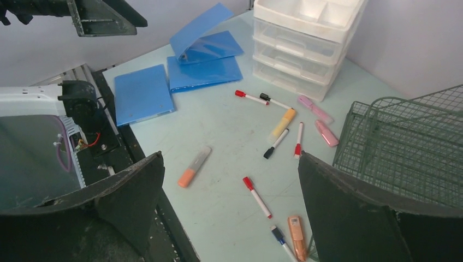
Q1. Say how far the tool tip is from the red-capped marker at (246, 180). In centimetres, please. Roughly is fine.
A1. 40 cm

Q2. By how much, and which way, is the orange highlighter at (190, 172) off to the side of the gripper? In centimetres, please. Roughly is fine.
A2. 10 cm left

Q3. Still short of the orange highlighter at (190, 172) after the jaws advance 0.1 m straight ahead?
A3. Yes

